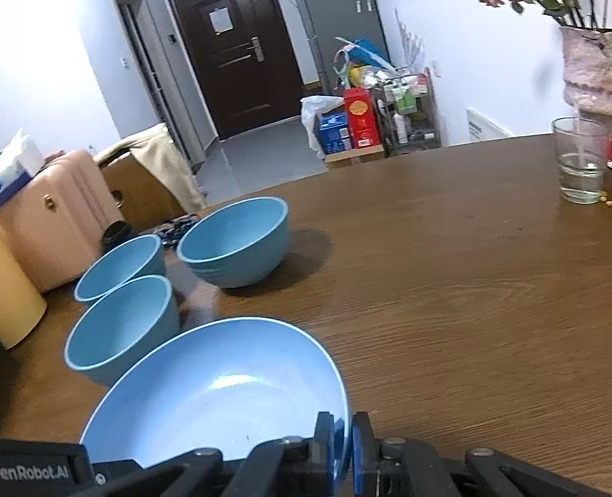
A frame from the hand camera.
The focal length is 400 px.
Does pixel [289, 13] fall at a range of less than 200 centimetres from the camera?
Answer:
nope
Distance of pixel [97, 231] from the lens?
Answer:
72.3 centimetres
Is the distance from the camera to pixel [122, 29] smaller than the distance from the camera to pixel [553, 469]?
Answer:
nope
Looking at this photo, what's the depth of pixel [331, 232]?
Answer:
57.9 centimetres
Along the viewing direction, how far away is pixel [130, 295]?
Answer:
48.5 centimetres
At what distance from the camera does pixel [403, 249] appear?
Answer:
49.5 centimetres
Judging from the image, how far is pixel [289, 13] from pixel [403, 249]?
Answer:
475.9 centimetres
